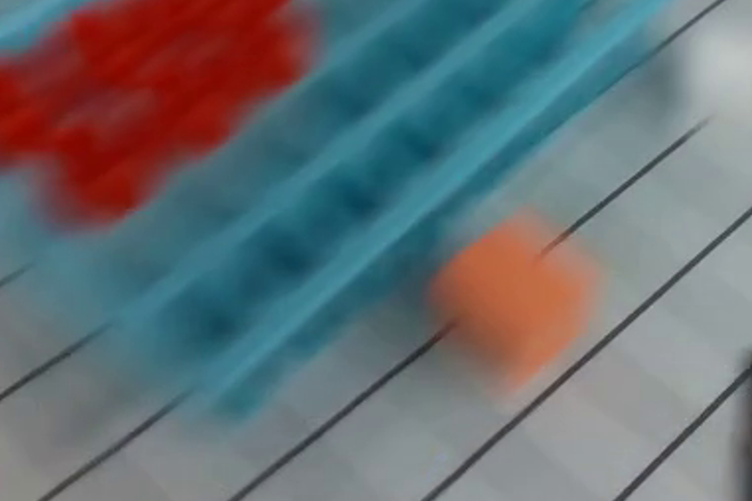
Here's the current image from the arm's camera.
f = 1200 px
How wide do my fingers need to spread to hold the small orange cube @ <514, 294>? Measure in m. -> The small orange cube @ <514, 294>: about 0.044 metres.
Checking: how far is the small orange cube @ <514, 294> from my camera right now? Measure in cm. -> The small orange cube @ <514, 294> sits about 37.7 centimetres away.
